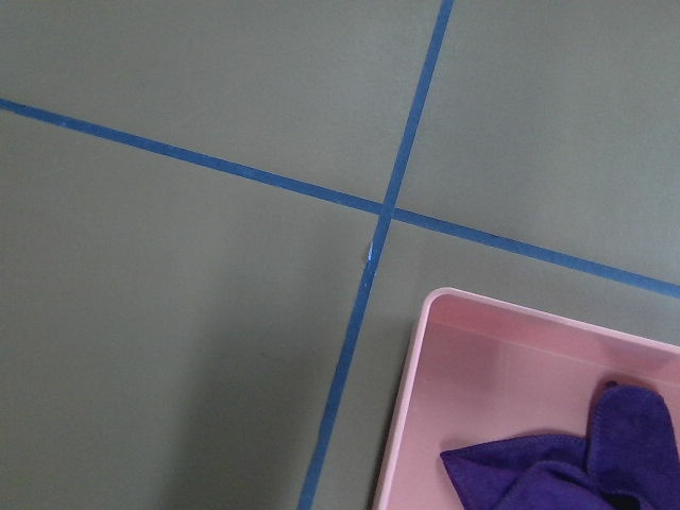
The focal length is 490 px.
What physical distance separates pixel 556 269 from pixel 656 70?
0.686ft

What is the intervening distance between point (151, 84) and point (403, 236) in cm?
26.1

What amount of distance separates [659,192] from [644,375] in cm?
15.3

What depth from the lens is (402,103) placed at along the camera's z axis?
432 mm

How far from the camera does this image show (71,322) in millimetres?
393

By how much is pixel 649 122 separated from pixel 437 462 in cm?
34.0

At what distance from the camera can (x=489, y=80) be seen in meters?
0.436

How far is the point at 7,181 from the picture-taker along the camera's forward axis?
1.375 ft

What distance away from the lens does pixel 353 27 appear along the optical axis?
448 millimetres

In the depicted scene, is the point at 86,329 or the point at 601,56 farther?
the point at 601,56

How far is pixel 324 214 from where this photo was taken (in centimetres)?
41.2

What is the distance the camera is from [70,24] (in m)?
0.451

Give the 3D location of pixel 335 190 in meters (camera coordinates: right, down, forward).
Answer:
(-0.005, -0.053, 0.416)

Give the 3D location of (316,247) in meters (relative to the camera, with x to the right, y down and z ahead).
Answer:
(-0.021, -0.005, 0.406)

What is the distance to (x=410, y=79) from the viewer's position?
17.20 inches

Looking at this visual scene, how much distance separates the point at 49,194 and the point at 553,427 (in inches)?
17.68

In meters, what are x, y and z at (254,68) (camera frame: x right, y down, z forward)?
(-0.078, -0.166, 0.440)

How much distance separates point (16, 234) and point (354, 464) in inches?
13.13

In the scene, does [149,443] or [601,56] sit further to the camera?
[601,56]

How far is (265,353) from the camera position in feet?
1.274
